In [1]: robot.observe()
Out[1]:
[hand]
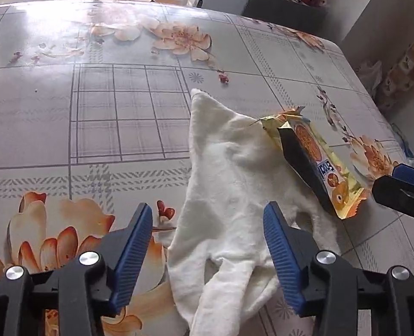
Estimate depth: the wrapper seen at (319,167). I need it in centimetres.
18.7 centimeters.
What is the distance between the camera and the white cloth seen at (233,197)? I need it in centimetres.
16.5 centimeters.
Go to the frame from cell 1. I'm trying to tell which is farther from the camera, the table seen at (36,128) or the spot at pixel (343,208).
The spot at pixel (343,208).
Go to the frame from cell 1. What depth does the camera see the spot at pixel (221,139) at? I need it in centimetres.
19.4 centimeters.
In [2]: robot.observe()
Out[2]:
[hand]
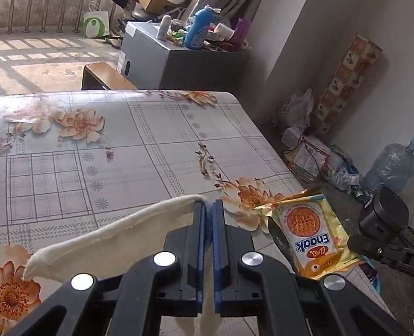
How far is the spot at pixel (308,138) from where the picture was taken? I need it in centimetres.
147.9 centimeters.
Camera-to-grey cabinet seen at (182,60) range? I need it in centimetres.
100.8 centimeters.
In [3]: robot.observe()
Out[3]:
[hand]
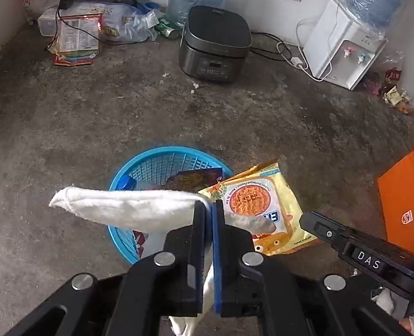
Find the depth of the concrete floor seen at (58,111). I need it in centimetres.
73.4 centimeters.
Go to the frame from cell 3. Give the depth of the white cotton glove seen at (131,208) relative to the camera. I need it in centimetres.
14.6 centimeters.
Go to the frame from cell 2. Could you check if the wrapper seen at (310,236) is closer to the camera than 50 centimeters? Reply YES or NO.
YES.
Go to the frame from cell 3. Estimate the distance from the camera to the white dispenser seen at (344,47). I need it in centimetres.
99.4 centimeters.
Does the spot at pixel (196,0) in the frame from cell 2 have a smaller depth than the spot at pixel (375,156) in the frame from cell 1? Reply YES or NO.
NO.
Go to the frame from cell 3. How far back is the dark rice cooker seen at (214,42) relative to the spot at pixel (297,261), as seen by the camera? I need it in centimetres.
11.0 centimeters.
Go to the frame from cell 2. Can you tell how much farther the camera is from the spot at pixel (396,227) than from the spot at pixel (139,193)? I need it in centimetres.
70.0 centimeters.
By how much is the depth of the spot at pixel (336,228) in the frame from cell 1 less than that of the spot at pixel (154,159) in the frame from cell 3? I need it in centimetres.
30.7 centimeters.
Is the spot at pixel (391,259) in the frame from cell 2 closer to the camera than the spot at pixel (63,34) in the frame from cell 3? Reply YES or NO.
YES.
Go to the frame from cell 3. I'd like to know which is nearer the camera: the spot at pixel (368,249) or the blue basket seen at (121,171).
The spot at pixel (368,249).
